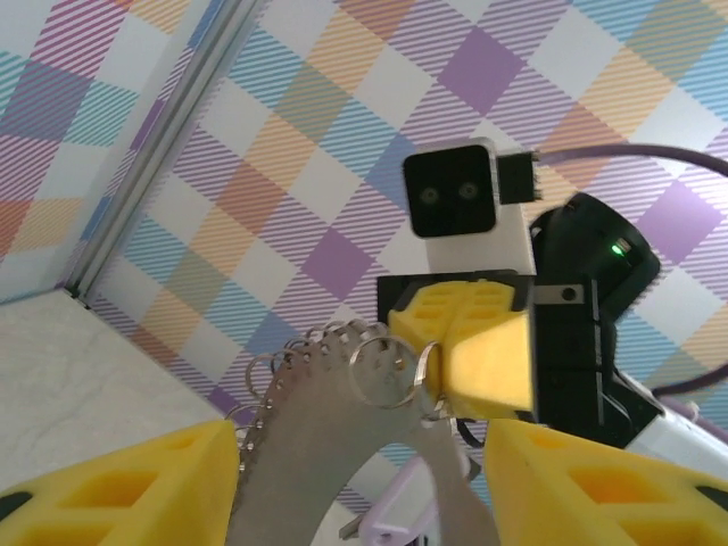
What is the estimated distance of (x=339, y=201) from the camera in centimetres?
69.7

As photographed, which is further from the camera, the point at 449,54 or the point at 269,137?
the point at 269,137

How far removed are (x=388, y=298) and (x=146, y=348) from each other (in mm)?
713

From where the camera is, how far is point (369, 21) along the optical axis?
63.6cm

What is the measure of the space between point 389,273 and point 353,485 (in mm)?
385

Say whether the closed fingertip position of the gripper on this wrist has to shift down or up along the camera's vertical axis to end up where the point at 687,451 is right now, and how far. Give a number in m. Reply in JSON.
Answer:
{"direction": "down", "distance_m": 0.084}

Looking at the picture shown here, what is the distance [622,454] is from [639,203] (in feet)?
2.211

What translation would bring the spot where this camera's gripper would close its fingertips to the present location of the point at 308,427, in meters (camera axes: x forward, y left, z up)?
(0.056, 0.017, -0.016)

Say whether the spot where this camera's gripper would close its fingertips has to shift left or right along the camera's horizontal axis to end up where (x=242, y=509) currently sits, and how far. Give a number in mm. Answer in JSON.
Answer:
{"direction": "left", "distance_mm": 40}

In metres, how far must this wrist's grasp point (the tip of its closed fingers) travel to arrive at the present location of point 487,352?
0.064

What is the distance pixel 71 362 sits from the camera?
613 mm

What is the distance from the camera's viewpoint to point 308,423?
149mm

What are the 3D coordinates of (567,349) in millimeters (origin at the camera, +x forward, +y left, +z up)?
(196, -92, -33)

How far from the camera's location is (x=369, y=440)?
0.142 m

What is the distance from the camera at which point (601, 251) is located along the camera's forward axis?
25.4cm

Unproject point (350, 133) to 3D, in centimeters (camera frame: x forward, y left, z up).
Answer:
(67.3, 1.0, 21.2)

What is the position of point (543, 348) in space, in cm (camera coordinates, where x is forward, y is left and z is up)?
(19.9, -8.3, -3.3)

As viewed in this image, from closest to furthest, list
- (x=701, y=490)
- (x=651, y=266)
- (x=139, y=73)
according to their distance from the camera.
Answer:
(x=701, y=490) < (x=651, y=266) < (x=139, y=73)

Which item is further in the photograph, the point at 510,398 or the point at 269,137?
the point at 269,137

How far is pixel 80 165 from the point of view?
0.602 m

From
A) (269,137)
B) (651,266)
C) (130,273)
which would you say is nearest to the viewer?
(651,266)

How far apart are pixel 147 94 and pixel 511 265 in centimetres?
60.8

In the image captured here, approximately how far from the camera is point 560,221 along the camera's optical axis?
271 millimetres

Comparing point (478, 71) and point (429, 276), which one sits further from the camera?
point (478, 71)

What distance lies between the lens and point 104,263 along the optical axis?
29.92 inches

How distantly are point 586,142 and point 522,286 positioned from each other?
1.806 ft

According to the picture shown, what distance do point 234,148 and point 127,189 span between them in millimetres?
186
